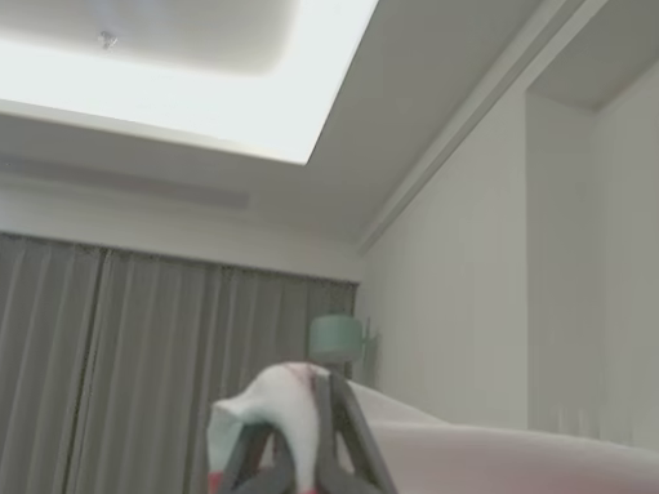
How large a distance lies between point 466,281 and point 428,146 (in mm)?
839

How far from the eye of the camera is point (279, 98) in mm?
2895

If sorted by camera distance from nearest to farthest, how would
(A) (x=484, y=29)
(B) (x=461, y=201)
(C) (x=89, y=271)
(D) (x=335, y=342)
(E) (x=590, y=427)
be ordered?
1. (E) (x=590, y=427)
2. (A) (x=484, y=29)
3. (B) (x=461, y=201)
4. (D) (x=335, y=342)
5. (C) (x=89, y=271)

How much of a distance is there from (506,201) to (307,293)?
75.20 inches

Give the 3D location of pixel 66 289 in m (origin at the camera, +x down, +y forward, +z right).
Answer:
(0.245, 3.602, -1.526)

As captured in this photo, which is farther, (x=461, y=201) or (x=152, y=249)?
(x=152, y=249)

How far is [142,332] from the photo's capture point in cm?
361.9

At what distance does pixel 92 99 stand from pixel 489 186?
1808mm

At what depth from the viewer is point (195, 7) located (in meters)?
2.449

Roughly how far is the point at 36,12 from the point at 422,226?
6.116ft

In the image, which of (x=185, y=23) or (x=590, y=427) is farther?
(x=185, y=23)

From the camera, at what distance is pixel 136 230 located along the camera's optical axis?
3787mm

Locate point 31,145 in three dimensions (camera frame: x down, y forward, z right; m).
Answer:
(-0.523, 3.287, -1.536)

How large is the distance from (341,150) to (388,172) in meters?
0.316

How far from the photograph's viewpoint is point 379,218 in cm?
362.2

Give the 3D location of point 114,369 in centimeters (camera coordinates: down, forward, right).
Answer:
(69.7, 349.7, -122.9)

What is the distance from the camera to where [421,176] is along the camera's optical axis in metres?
3.122

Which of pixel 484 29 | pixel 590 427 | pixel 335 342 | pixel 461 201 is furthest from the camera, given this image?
pixel 335 342

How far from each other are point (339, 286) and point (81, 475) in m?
1.907

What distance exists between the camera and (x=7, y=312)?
3463 millimetres

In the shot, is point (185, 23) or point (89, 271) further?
point (89, 271)

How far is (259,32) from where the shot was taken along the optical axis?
2.549 meters

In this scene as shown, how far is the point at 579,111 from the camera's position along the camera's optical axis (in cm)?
237.3
